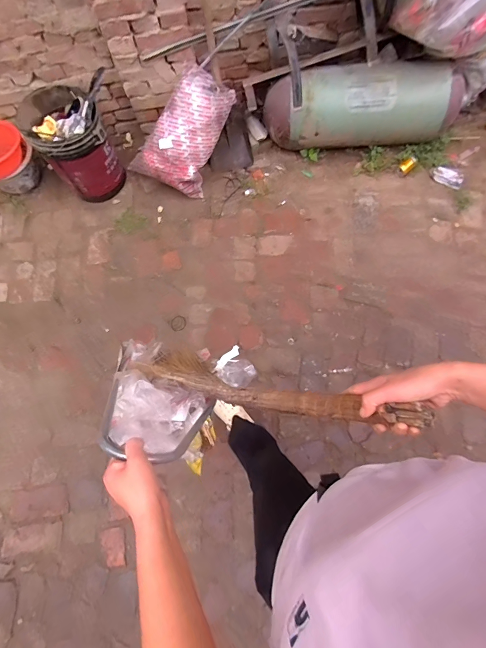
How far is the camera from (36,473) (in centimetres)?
142.0

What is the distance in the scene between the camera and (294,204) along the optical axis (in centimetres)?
171.9

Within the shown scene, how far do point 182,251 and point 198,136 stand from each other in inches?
19.99

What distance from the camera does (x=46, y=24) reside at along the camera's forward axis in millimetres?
1322

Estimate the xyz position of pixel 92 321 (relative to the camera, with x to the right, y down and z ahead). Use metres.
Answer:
(-0.721, -0.012, 1.625)

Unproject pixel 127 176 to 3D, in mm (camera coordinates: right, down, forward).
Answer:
(-596, -762, 1748)

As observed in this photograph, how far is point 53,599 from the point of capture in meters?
1.262

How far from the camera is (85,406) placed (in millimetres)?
1513

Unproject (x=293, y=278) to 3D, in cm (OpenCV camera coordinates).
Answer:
(24.2, -21.8, 163.3)

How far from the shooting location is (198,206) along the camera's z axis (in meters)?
1.724

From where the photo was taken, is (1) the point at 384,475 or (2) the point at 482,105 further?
(2) the point at 482,105

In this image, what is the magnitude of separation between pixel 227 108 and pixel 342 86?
50.3 centimetres

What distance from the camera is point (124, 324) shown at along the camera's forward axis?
1610 mm

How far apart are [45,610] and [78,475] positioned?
0.455 meters

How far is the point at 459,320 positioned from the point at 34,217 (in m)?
2.143

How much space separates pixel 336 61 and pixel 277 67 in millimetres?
260

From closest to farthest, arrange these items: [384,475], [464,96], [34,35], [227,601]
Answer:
[384,475]
[227,601]
[34,35]
[464,96]

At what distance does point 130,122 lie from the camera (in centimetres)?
174.2

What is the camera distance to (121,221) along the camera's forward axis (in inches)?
67.26

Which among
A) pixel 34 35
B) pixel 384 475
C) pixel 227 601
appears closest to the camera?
pixel 384 475

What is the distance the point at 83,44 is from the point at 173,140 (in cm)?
51.0

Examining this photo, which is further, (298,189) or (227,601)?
(298,189)

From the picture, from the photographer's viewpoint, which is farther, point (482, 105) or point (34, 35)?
point (482, 105)
